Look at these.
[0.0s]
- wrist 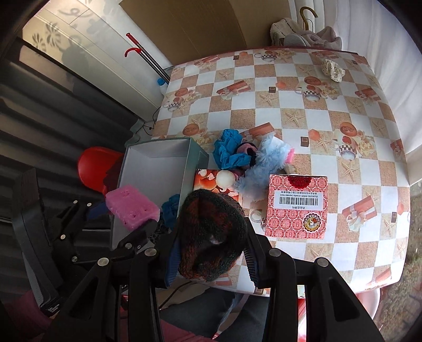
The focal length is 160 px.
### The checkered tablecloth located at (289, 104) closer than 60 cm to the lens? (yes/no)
Yes.

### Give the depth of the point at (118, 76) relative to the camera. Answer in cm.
Around 74.9 cm.

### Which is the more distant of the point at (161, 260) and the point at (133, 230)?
The point at (133, 230).

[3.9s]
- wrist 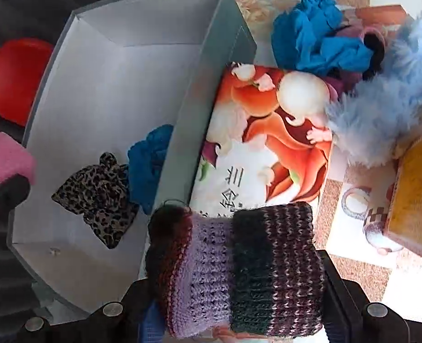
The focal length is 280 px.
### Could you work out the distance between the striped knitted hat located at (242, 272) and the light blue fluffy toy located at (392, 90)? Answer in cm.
Around 15.7 cm.

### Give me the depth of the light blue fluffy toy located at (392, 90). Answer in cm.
Around 15.6 cm.

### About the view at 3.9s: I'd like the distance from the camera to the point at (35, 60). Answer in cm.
Around 72.3 cm.

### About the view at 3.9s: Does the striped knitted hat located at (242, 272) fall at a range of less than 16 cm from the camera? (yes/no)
Yes.

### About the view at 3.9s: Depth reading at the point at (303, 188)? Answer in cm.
Around 17.7 cm.

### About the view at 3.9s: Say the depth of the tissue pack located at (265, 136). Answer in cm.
Around 18.9 cm.

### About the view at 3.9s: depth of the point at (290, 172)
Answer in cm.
Around 18.0 cm.

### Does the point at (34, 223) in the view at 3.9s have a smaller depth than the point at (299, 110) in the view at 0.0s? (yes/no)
Yes.

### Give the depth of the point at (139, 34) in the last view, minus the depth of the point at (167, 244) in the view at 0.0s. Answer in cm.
22.3 cm.

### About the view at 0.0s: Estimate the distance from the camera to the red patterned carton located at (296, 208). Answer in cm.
Around 17.0 cm.

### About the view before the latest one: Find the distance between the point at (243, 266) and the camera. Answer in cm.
Around 30.7 cm.

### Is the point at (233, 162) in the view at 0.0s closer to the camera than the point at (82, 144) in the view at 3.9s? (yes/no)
Yes.

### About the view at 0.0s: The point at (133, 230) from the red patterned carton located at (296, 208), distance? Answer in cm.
Around 18.4 cm.

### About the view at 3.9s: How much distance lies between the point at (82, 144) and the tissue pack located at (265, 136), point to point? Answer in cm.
Around 25.7 cm.

